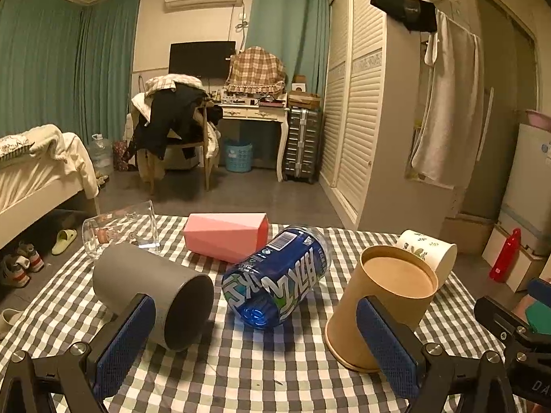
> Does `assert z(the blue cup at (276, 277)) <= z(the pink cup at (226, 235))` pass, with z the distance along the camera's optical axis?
yes
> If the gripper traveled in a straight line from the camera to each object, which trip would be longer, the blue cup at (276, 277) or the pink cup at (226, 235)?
the pink cup
